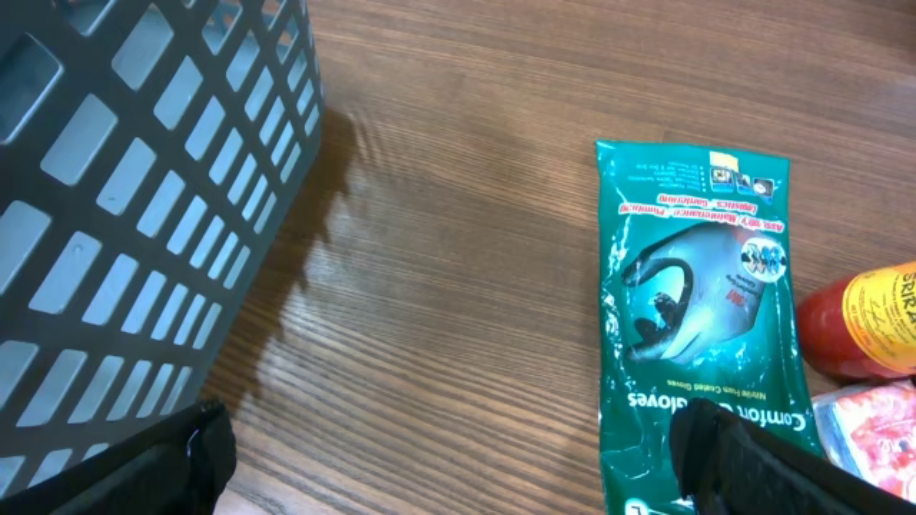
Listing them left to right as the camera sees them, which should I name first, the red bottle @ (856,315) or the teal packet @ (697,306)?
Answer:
the teal packet
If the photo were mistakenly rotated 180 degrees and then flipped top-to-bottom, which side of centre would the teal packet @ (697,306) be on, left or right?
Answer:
left
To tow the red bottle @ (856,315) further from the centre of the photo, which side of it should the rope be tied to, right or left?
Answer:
right
